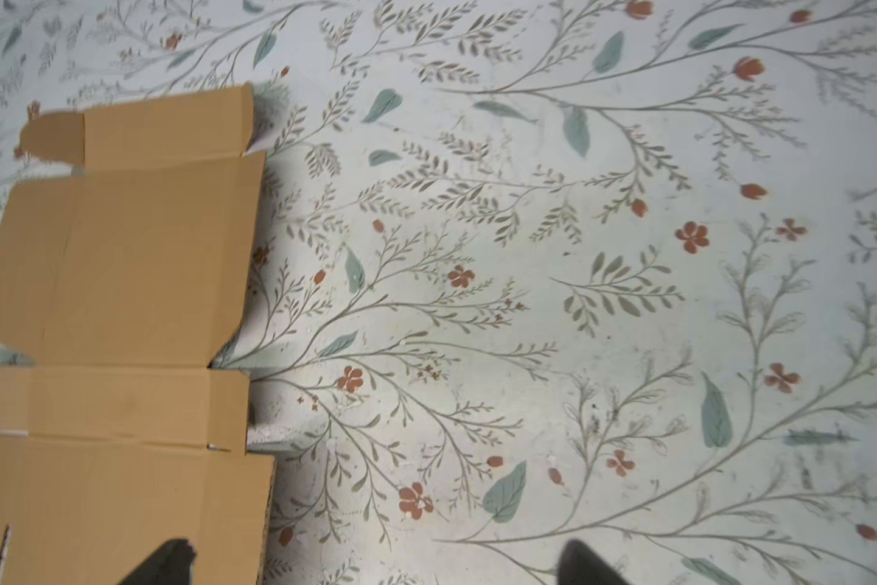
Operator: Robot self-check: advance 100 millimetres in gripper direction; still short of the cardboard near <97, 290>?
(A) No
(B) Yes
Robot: B
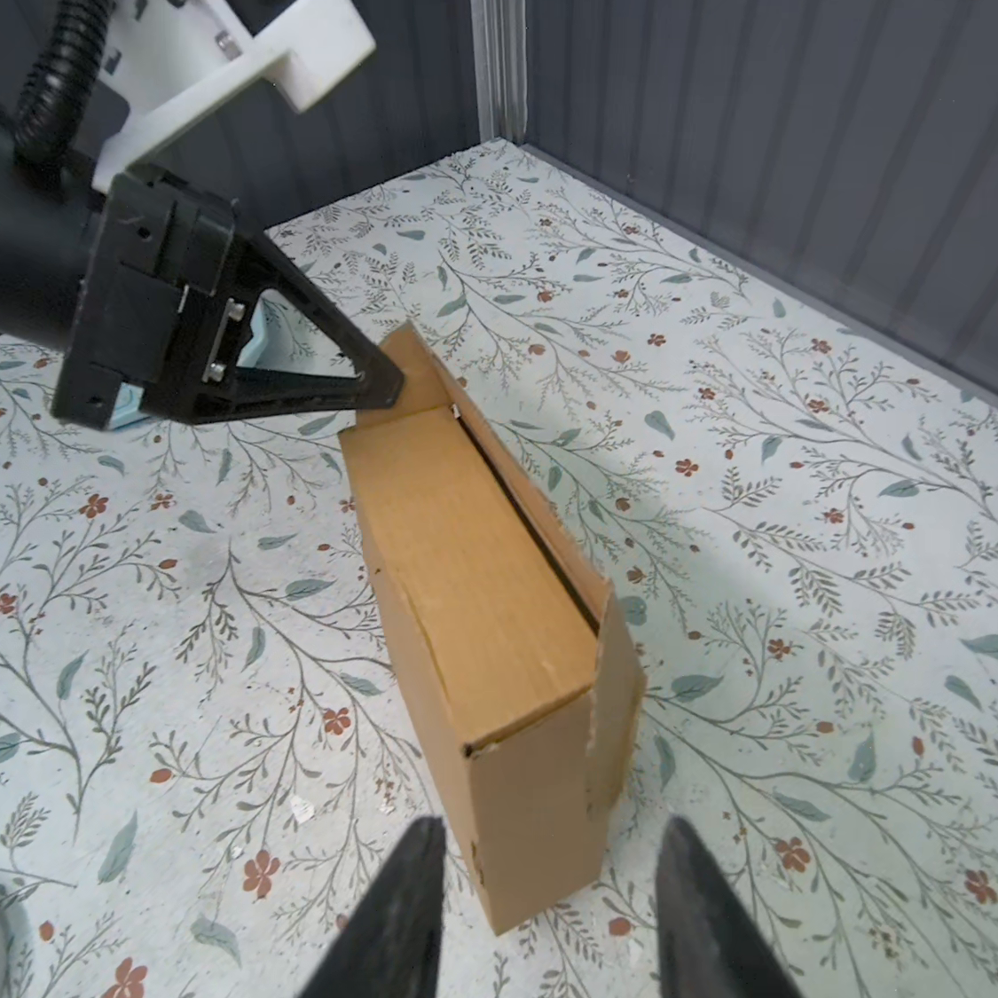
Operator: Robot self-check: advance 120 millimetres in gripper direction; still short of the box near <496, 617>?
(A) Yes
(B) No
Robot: B
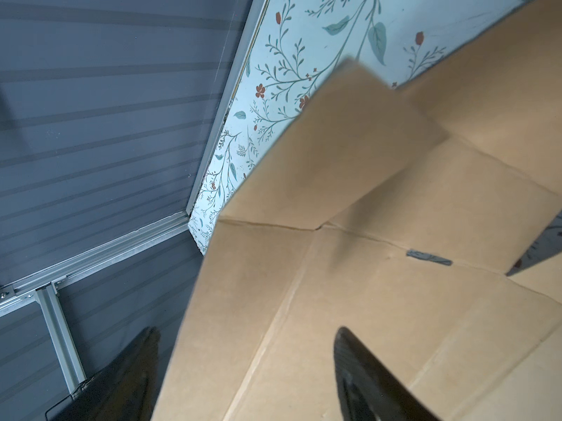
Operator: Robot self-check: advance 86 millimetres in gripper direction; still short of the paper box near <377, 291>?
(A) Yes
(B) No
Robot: B
